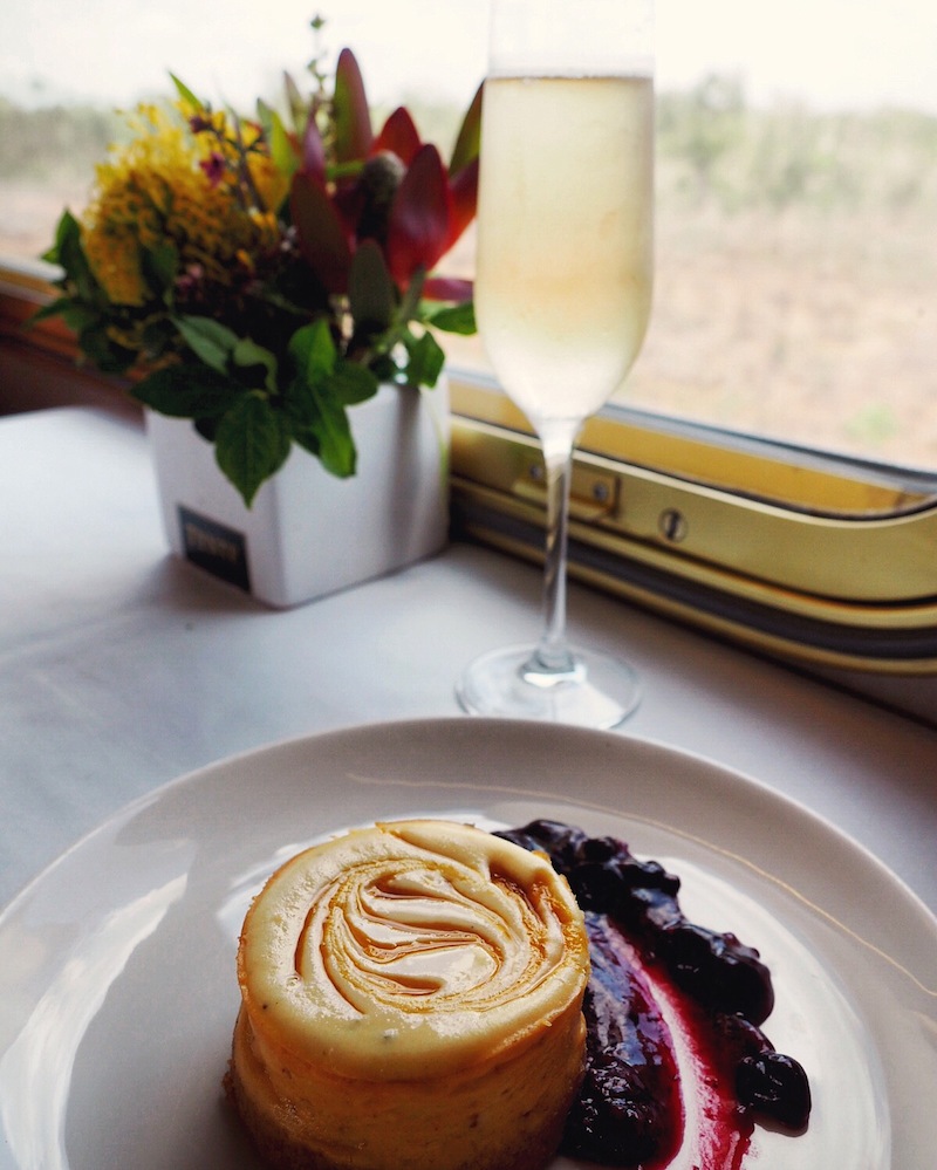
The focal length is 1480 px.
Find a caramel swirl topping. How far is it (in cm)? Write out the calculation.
Pixel: (410, 949)
Edges: (239, 967), (583, 930)
Apparent size = sqrt((583 - 239)**2 + (967 - 930)**2) = 346 px
Physical size ~ 8.4 cm
Depth = focal length * physical size / apparent size = 1480 * 8.4 / 346 = 35.9 cm
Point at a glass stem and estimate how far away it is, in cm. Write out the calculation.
Pixel: (554, 566)
Edges: (547, 685), (563, 421)
Apparent size = sqrt((563 - 547)**2 + (685 - 421)**2) = 264 px
Physical size ~ 9.0 cm
Depth = focal length * physical size / apparent size = 1480 * 9.0 / 264 = 50.5 cm
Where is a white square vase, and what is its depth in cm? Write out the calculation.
Pixel: (313, 503)
Edges: (165, 528), (446, 479)
Apparent size = sqrt((446 - 165)**2 + (528 - 479)**2) = 285 px
Physical size ~ 11.0 cm
Depth = focal length * physical size / apparent size = 1480 * 11.0 / 285 = 57.1 cm
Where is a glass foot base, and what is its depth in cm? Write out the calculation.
Pixel: (554, 693)
Edges: (458, 684), (638, 693)
Apparent size = sqrt((638 - 458)**2 + (693 - 684)**2) = 180 px
Physical size ~ 6.1 cm
Depth = focal length * physical size / apparent size = 1480 * 6.1 / 180 = 50.2 cm
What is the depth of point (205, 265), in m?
0.525
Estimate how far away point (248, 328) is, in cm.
52.6
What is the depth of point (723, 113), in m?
0.544
